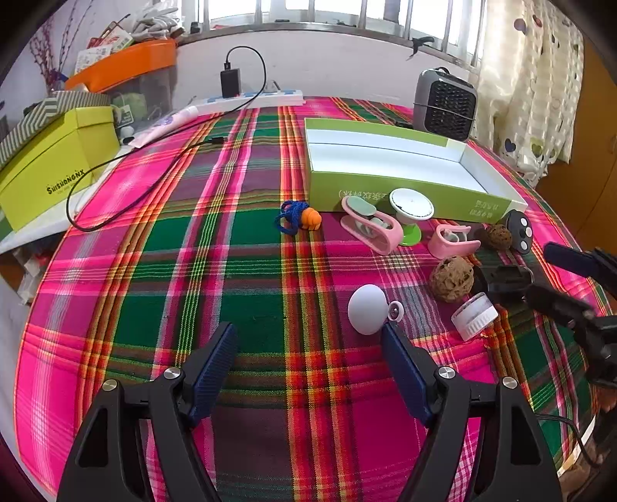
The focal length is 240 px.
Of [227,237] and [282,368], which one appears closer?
[282,368]

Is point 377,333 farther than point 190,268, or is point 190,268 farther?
point 190,268

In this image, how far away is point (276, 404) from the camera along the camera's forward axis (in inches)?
3.88

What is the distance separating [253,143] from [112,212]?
191 millimetres

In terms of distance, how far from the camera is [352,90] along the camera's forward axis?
1.767 feet

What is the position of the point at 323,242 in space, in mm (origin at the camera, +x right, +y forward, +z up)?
(10, 166, 14)

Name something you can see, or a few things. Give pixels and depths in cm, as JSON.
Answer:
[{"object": "plaid-covered bench", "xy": [154, 270], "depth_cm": 14.5}]

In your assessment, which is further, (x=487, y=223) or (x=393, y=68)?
(x=393, y=68)

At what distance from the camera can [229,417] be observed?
0.092m

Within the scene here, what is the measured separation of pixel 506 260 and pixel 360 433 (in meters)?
0.195

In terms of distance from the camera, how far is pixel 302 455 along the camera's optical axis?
8.2 cm

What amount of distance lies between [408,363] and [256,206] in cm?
16.2

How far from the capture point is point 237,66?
0.450 m

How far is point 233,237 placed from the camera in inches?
6.59

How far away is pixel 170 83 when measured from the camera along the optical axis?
1.427ft

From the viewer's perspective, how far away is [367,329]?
114 millimetres

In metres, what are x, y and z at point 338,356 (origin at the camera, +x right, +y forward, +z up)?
(0.016, 0.116, -0.049)

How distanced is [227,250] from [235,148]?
0.174m
